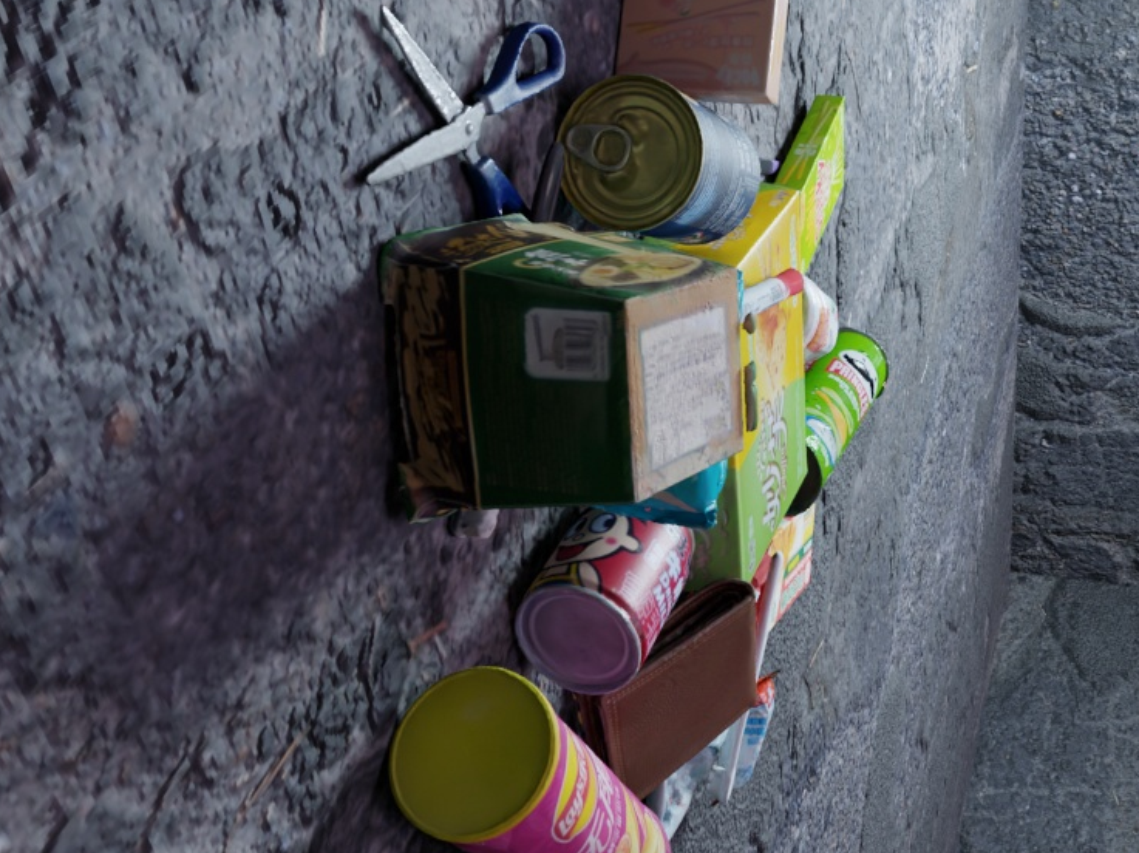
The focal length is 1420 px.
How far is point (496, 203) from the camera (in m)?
0.62
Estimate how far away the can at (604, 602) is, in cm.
71.5
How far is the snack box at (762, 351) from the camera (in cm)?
86.0
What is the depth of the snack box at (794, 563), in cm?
112.1
